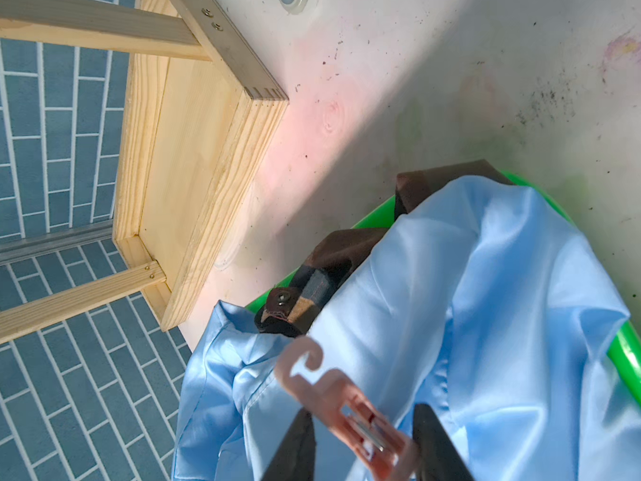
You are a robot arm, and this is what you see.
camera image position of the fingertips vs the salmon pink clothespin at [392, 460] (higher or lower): higher
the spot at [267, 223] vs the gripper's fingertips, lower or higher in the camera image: higher
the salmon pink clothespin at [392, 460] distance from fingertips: 1.6 cm
